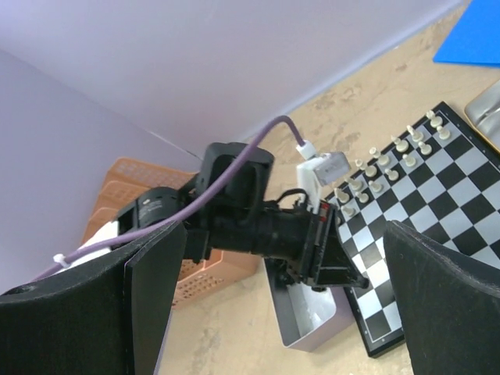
Check whether the small black-and-white checkered chessboard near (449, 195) lies right of the TCP. Yes or no? yes
How far must I push the gripper forward so the fingertips line up with the small black-and-white checkered chessboard? Round it. 20 centimetres
